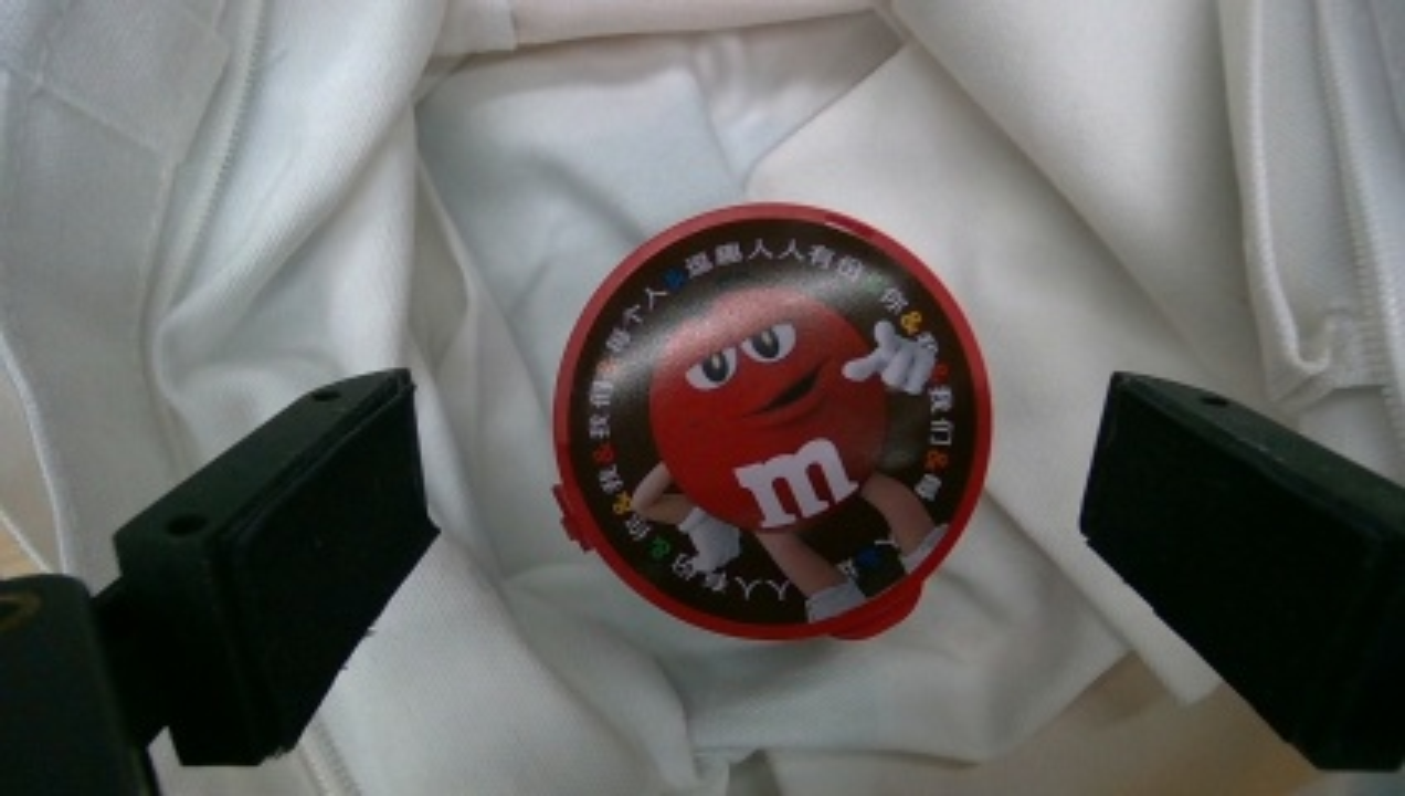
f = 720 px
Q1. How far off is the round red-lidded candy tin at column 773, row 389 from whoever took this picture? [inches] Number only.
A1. 4.1

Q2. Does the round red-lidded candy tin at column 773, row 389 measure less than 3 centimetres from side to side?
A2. no

